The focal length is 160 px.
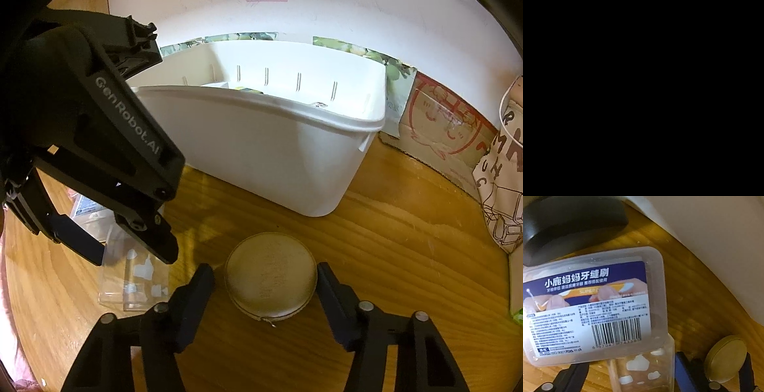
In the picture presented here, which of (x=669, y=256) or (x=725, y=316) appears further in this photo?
(x=725, y=316)

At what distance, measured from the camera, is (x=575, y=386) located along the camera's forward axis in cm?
8.0

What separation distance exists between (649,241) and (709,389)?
0.102 meters

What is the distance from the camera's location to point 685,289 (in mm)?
121

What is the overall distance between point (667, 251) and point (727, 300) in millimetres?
74

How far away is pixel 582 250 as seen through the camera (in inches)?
3.82

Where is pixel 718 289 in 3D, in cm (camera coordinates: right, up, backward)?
(6.6, 0.6, -12.9)

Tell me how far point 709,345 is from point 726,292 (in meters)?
0.052

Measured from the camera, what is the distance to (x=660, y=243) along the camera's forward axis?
11.1 cm

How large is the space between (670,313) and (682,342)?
0.029 meters

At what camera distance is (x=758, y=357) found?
0.531 feet

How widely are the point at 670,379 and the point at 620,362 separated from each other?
5.0 centimetres

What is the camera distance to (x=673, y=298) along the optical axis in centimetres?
11.9

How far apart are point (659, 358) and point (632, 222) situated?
0.341 feet

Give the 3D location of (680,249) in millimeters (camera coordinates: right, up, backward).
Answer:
(29, 34, -115)

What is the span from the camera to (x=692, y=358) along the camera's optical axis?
0.131 metres

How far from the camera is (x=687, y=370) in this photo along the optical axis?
0.318ft

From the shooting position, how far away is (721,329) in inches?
5.35

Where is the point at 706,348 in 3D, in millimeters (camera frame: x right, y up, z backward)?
(60, -49, -134)
